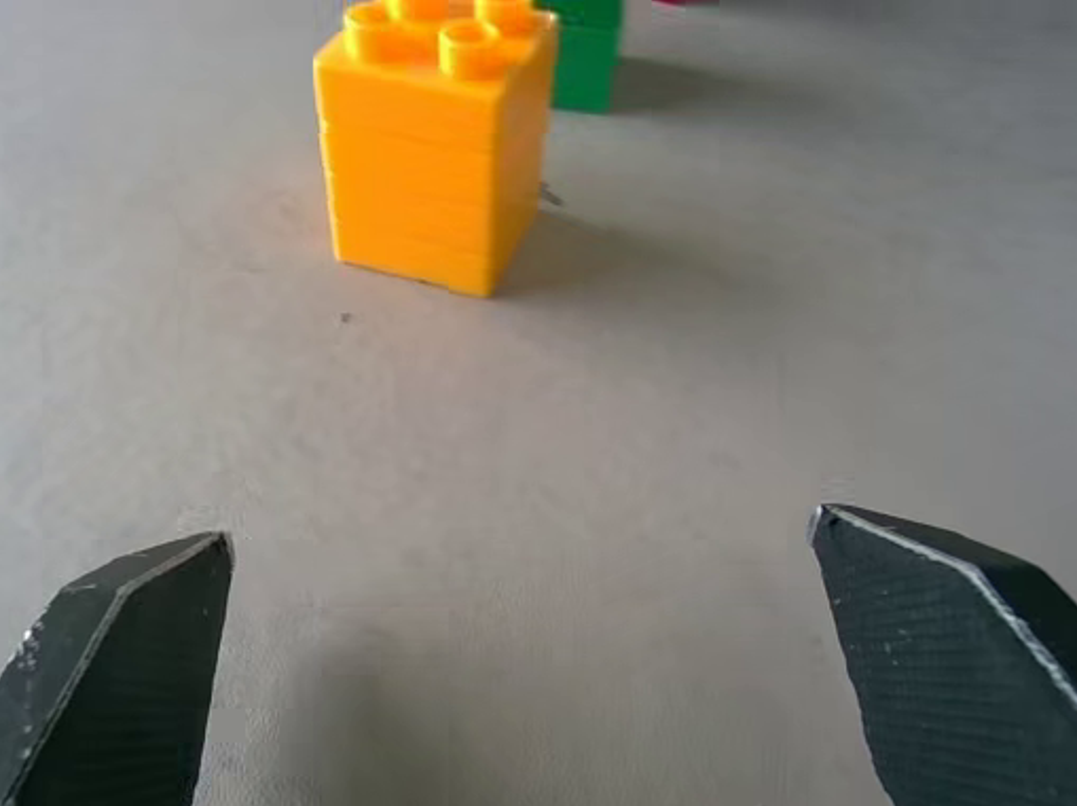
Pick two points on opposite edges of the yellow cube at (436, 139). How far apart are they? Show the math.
True size ≈ 4.3 cm
Edge pixels: (317, 125), (542, 152)
Size in pixels = √((542 - 317)² + (152 - 125)²) = 227 px
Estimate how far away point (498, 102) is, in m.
0.133
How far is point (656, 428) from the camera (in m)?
0.140
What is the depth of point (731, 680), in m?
0.108
